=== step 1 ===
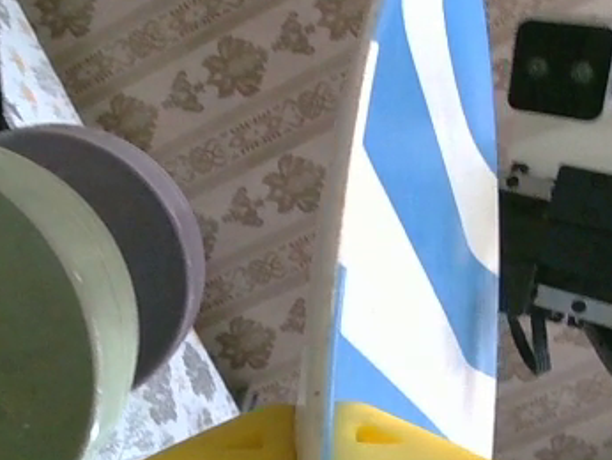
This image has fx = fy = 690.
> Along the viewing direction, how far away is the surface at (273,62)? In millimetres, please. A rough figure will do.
721 mm
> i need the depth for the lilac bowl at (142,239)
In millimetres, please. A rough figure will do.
345 mm
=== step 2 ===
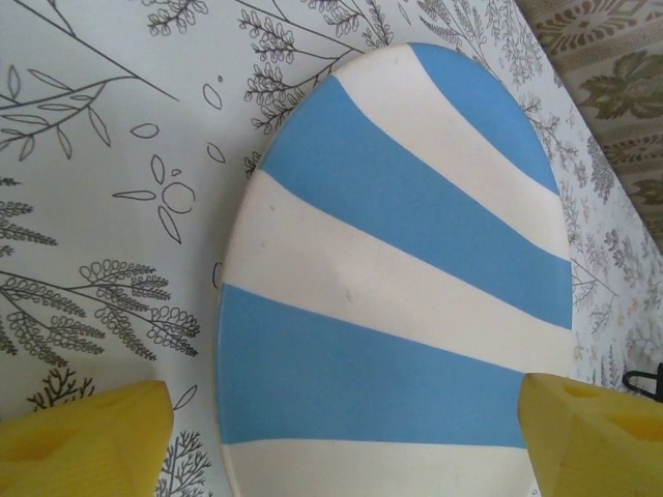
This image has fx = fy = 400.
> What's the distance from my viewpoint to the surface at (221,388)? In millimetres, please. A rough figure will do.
98 mm
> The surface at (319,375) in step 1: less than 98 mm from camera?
Yes
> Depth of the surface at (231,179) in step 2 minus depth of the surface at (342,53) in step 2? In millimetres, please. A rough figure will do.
-26 mm
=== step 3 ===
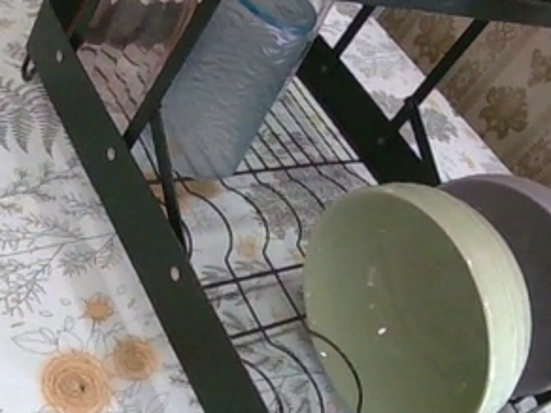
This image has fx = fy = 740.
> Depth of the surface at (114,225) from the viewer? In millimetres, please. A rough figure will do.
471 mm
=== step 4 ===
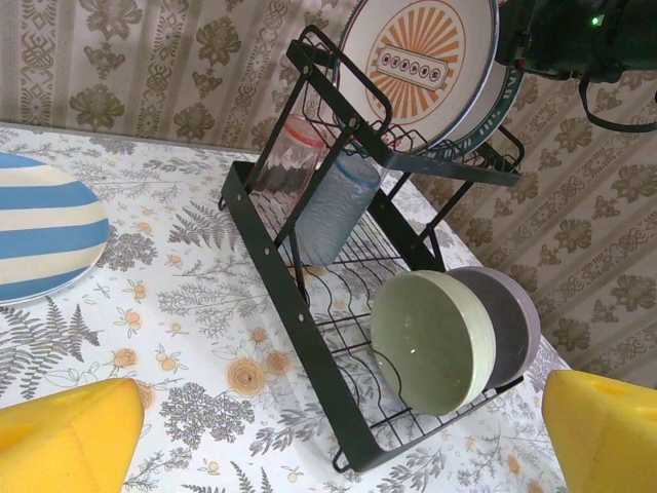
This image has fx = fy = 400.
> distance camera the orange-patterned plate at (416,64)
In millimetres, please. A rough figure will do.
408 mm
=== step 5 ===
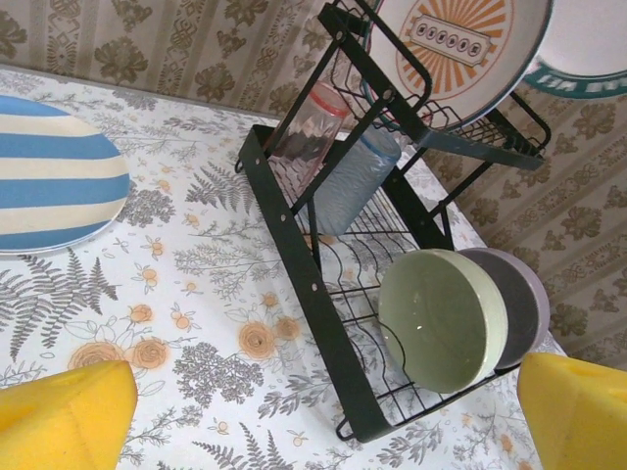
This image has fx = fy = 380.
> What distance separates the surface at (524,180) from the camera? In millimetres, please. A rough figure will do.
812 mm
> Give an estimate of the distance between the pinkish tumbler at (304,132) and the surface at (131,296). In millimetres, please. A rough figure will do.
269 mm
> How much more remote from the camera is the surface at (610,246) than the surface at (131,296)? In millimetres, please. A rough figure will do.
340 mm
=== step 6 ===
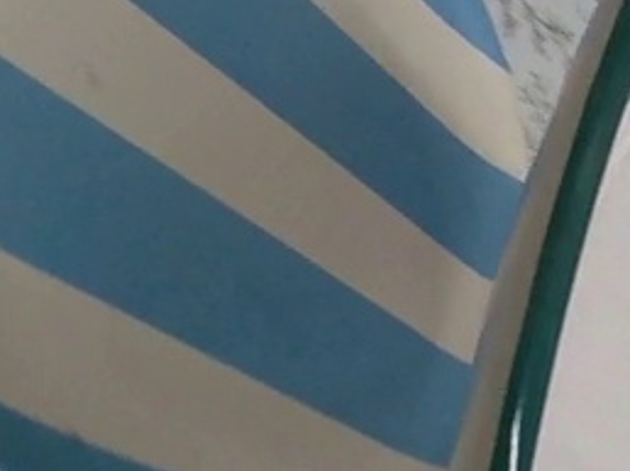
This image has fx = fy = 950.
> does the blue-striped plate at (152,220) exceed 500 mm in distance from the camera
No
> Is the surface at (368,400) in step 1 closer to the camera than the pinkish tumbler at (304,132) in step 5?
Yes
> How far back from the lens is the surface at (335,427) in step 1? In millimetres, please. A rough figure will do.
83 mm
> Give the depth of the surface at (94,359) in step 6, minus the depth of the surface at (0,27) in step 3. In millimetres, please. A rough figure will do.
-377 mm
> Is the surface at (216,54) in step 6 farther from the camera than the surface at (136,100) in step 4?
No
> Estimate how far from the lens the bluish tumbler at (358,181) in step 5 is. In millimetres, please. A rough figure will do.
466 mm
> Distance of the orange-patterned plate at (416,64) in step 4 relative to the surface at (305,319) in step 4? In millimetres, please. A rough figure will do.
287 mm
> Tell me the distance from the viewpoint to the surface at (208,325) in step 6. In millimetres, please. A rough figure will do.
226 mm
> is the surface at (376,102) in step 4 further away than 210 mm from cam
Yes
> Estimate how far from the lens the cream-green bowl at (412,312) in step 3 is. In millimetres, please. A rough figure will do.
484 mm
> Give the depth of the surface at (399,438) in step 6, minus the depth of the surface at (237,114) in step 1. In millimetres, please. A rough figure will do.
-475 mm
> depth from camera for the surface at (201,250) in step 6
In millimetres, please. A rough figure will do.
227 mm
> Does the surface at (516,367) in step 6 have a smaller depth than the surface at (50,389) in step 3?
Yes
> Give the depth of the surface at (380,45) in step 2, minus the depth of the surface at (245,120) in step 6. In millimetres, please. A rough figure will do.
-90 mm
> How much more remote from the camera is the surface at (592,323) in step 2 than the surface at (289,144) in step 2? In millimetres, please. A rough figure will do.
171 mm
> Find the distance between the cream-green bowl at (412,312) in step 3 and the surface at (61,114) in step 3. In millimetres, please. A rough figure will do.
275 mm
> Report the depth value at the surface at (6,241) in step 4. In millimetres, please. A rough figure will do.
376 mm
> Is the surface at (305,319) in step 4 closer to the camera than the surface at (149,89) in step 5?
Yes
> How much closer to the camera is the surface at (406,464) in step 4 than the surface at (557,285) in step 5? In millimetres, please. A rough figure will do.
342 mm
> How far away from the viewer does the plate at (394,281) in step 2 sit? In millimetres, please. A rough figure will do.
140 mm
